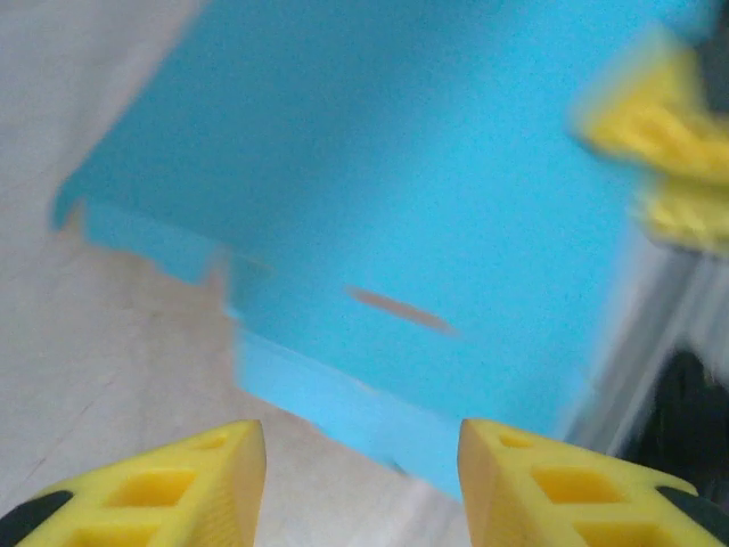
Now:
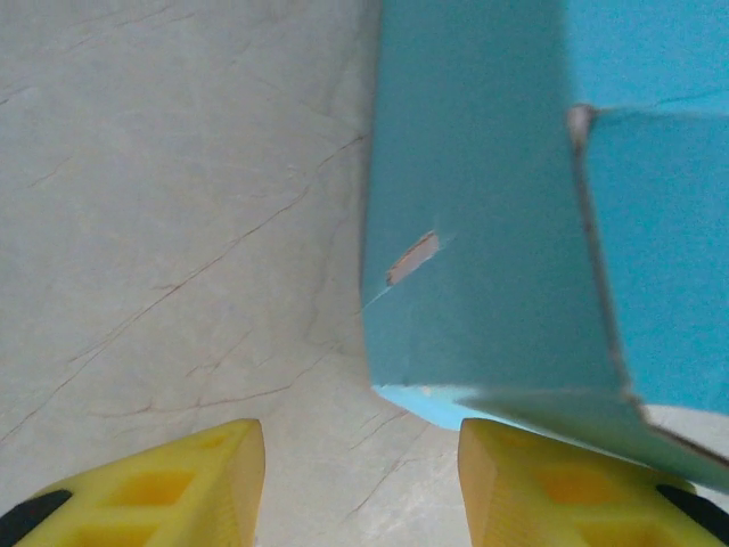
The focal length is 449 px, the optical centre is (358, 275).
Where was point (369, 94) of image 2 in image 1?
[164, 282]
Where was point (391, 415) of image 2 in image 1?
hidden
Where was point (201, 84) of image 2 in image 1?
[41, 321]
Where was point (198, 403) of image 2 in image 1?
hidden
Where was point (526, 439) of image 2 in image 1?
on the gripper
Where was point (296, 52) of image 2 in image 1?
[106, 273]
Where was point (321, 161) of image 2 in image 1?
[136, 343]
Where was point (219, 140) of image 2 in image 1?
[61, 354]
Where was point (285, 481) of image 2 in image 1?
out of view
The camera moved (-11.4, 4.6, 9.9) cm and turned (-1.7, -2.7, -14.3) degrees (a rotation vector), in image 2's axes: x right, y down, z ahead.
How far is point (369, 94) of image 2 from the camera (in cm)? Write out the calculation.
Match in image 1: (164, 282)
Lens distortion: small
Corrected for the turn = (164, 282) rotated by (1.7, 2.7, 14.3) degrees = (194, 224)
Disparity in x = 194 - 369 = -175 px
Pixels from centre = 194 - 358 = -164 px
Depth = (focal length * move right - pixels from centre * move ahead) / disparity = (449 * (-11.4) - (-164) * 9.9) / (-175) = (-5118.6 - (-1623.6)) / (-175) = -3495 / (-175) = 20.0 cm
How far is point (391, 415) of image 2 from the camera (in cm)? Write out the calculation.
Match in image 1: hidden, so can't triangulate
Depth by eye: about 16.9 cm
